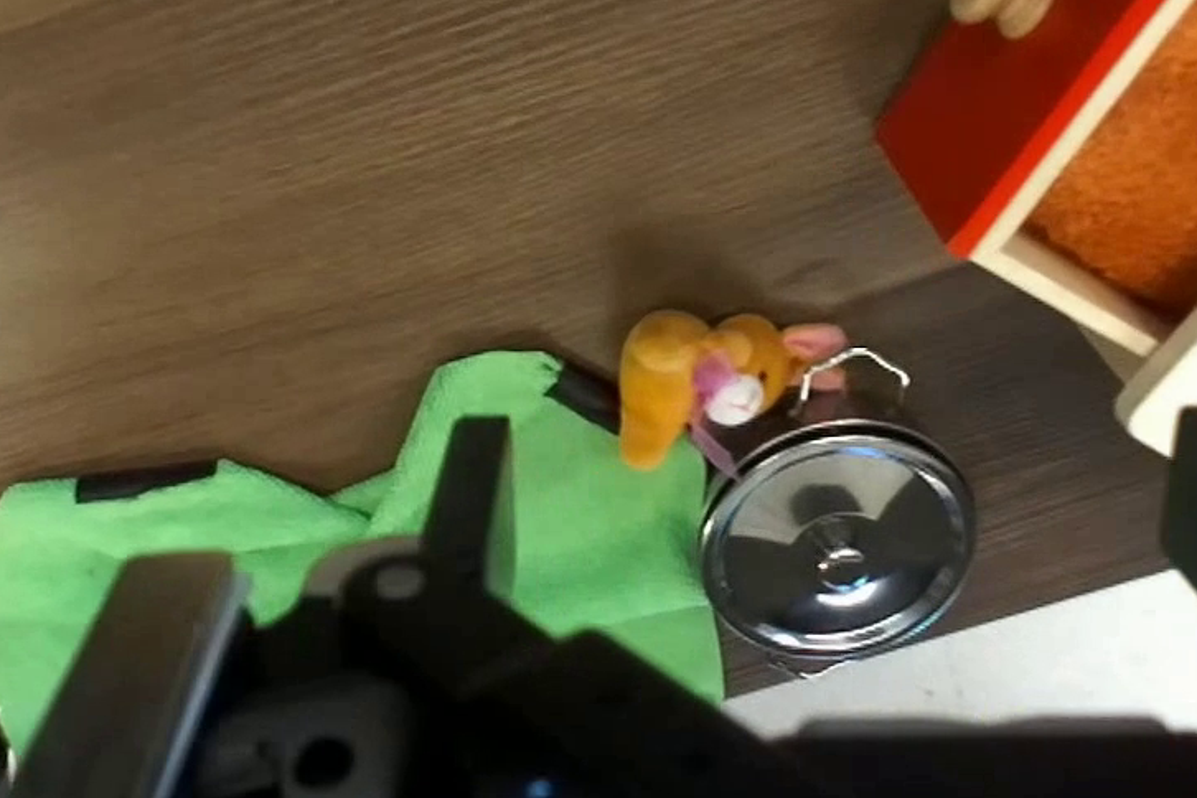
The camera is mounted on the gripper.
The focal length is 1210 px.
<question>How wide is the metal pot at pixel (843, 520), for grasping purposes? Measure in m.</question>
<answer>0.092</answer>
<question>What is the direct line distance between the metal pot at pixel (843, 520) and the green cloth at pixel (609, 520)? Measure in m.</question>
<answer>0.086</answer>
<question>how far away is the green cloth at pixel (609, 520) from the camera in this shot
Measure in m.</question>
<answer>0.441</answer>
